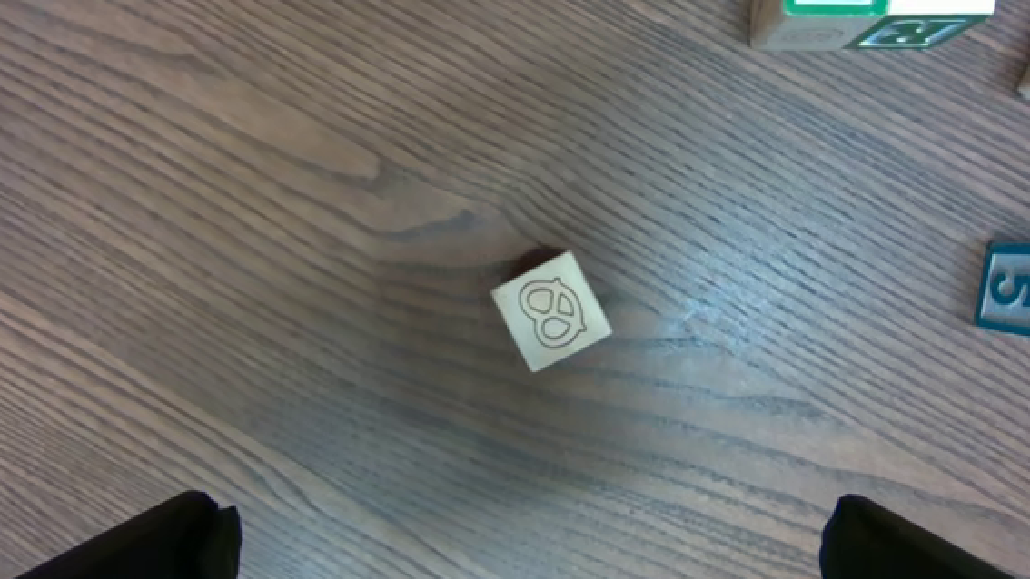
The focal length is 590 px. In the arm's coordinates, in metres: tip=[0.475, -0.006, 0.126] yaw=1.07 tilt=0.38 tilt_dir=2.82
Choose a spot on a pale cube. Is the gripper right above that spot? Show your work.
Pale cube: at (553, 314)
Spot straight below the gripper: (530, 381)
Error right in the picture ≈ 0.008 m
Error up in the picture ≈ 0.027 m
Picture right, in the arm's axes = (cos(yaw), sin(yaw)) = (cos(1.07), sin(1.07)) = (0.480, 0.877)
Picture up, in the arm's axes = (-sin(yaw), cos(yaw)) = (-0.877, 0.480)
Move = error right × picture right + error up × picture up = 0.008 × (0.480, 0.877) + 0.027 × (-0.877, 0.480) = (-0.020, 0.020) m
Target = tip + move = (0.475, -0.006) + (-0.020, 0.020) = (0.455, 0.014) m
Length of the move = √((-0.020)² + 0.020²) = 0.028 m
Lined up (within 0.02 m)? 0.028 ≥ 0.02, so no
